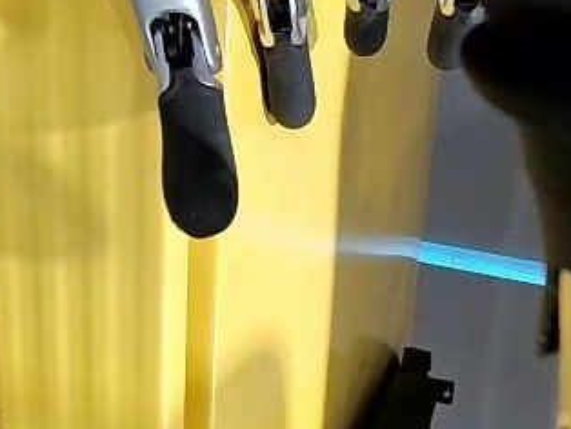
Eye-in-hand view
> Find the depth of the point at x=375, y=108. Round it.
around 30 centimeters
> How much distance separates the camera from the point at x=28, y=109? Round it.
around 13 centimeters
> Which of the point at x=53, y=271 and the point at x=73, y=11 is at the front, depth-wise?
the point at x=73, y=11
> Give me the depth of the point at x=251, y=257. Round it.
around 18 centimeters
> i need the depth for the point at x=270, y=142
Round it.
around 18 centimeters
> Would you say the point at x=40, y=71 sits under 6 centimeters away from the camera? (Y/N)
N
